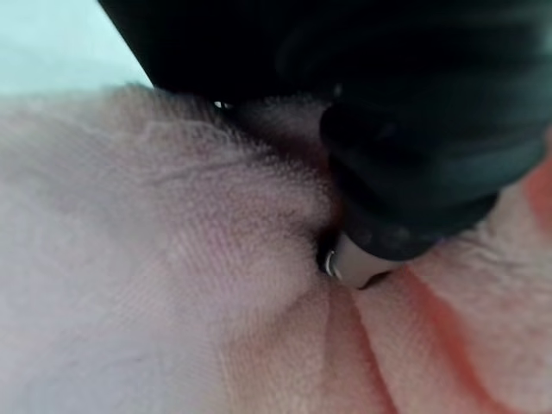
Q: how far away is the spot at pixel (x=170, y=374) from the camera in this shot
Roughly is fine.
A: 10 cm
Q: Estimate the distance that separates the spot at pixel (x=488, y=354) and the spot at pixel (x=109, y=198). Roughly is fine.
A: 14 cm
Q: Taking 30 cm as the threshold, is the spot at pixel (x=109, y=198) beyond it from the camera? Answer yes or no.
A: no
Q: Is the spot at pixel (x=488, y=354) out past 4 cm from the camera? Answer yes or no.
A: yes
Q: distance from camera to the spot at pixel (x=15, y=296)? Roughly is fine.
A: 10 cm
